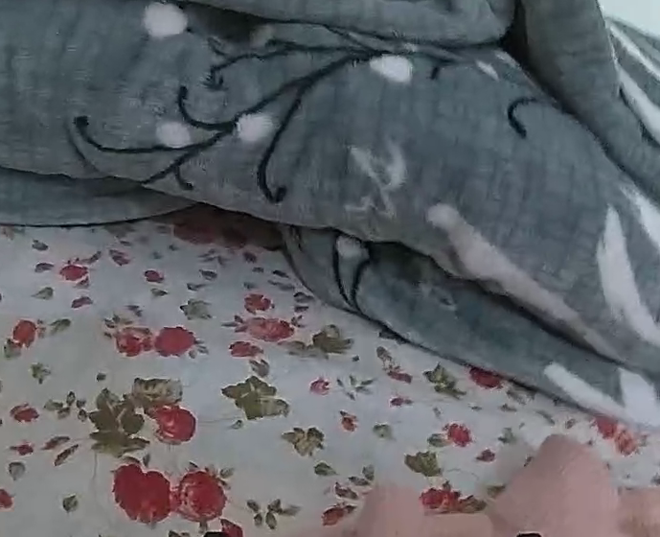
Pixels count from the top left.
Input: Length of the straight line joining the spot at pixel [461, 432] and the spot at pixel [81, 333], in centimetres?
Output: Looks like 17.7 cm.
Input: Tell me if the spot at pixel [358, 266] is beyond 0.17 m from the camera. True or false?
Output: True.
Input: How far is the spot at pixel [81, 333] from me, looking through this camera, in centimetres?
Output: 23.8 cm or so.
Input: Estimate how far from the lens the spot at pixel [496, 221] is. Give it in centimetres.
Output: Estimated at 25.8 cm.
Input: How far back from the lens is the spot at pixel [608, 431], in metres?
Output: Around 0.294 m.
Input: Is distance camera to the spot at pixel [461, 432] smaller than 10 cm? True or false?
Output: False.
